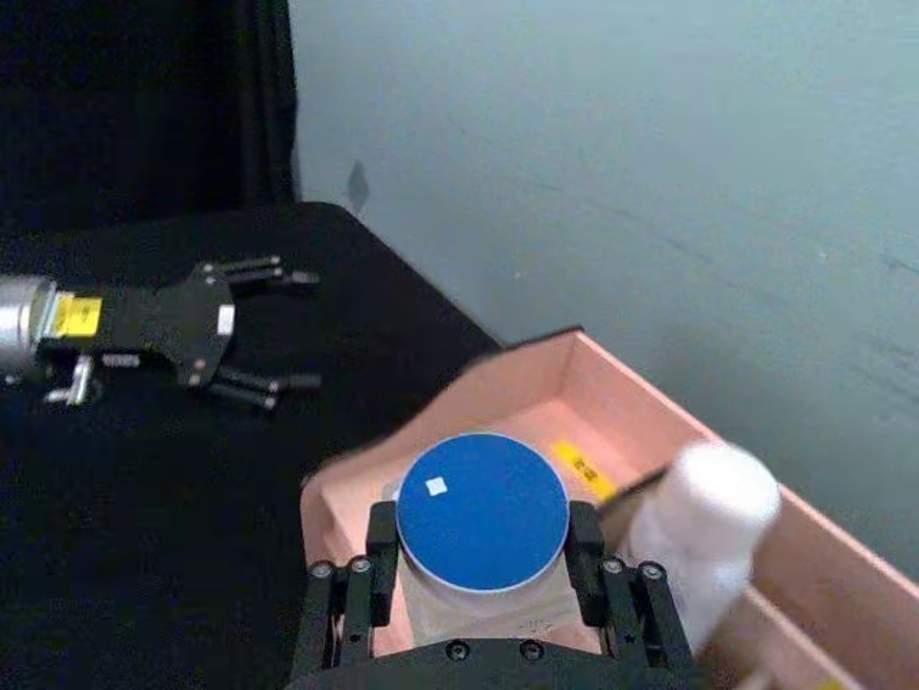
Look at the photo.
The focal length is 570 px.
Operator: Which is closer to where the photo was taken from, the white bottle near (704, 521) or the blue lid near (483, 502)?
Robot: the blue lid
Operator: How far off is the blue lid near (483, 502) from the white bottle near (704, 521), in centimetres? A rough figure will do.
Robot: 8 centimetres
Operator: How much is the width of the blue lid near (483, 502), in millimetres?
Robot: 46 millimetres
